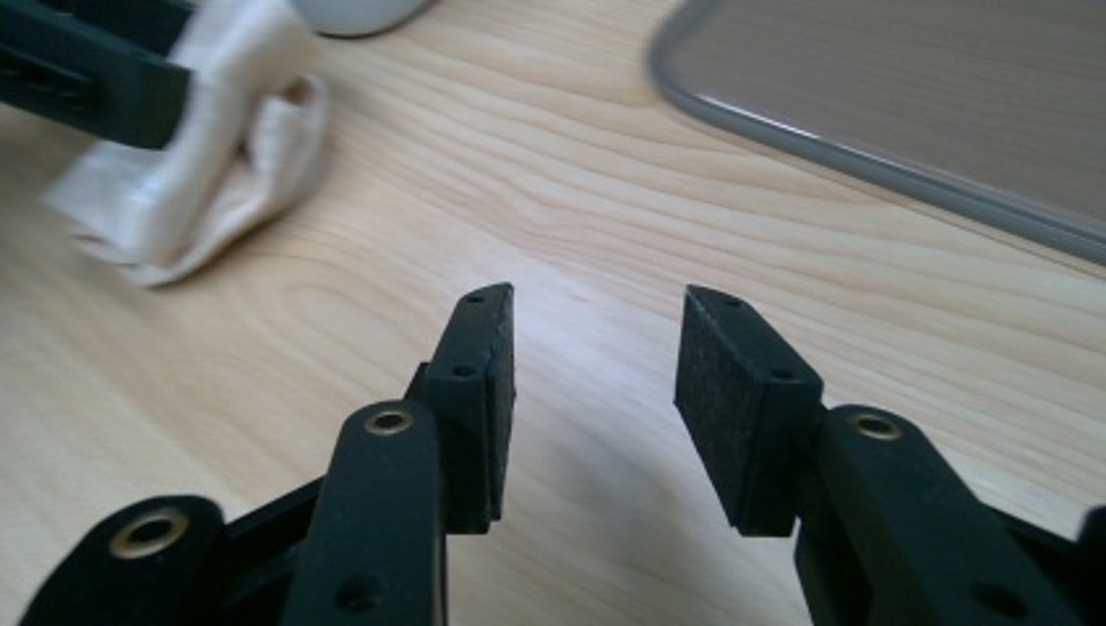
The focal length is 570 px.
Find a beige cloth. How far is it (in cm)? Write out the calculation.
Position in the image: (160, 204)
Opposite edges: (117, 265), (308, 33)
Span in pixels = √((308 - 117)² + (265 - 33)²) = 301 px
Actual span ≈ 8.7 cm
Depth = focal length × actual span / span in pixels = 570 × 8.7 / 301 = 16.5 cm
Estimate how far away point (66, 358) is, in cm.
15.1
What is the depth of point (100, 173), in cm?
15.5
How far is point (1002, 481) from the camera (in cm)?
11.6
